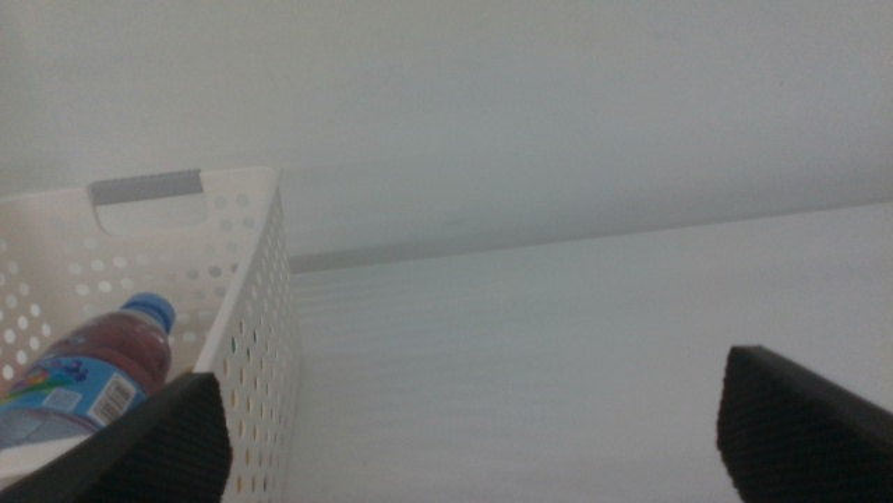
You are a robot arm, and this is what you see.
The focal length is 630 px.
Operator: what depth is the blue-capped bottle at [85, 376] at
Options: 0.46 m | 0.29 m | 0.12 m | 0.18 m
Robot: 0.29 m
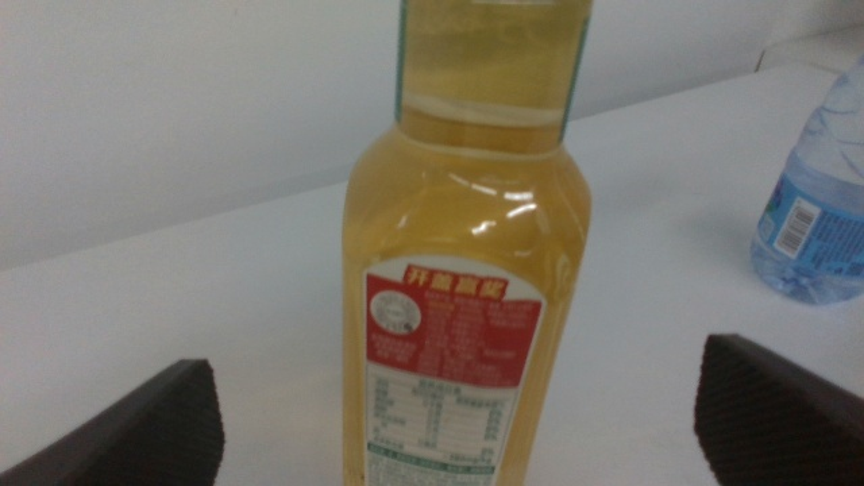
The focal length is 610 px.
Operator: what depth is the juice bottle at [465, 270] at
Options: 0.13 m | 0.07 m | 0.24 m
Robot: 0.13 m
